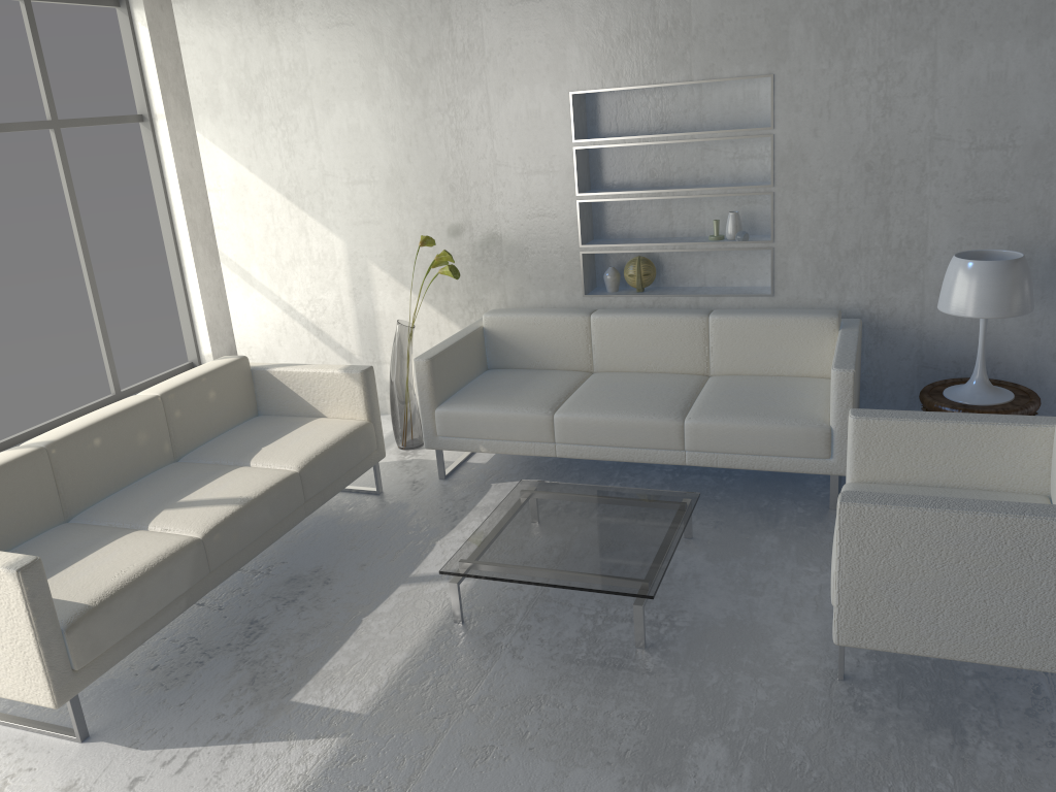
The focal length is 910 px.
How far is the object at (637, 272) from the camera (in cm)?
457.0
